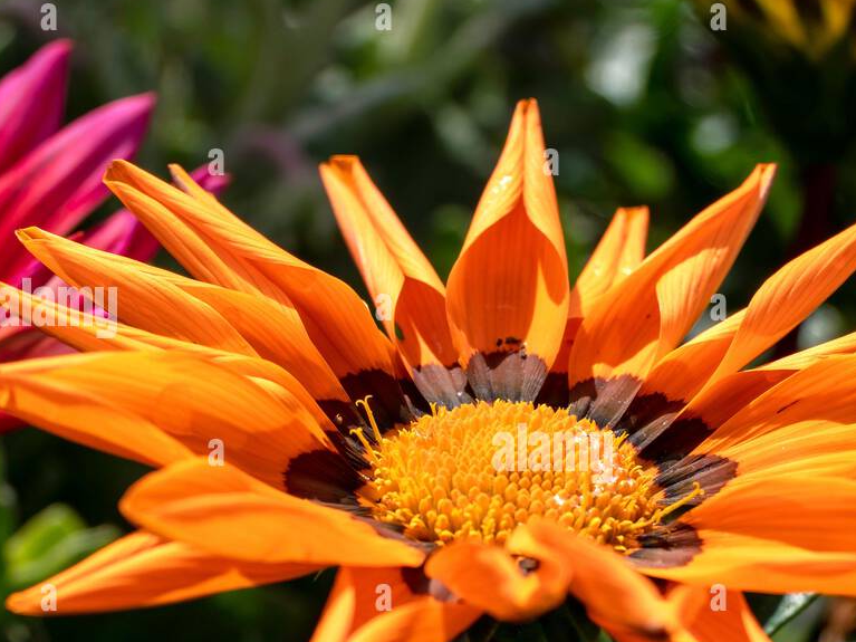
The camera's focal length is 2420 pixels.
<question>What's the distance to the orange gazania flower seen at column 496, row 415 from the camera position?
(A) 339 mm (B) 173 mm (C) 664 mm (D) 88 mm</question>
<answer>(B)</answer>
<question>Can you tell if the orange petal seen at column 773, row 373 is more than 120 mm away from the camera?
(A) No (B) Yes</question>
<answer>(B)</answer>
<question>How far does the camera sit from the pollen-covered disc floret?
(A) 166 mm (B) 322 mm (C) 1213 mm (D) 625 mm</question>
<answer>(A)</answer>
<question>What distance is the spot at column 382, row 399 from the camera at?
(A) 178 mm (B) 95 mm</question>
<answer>(A)</answer>
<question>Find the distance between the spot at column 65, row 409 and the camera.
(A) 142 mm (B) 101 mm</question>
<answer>(A)</answer>
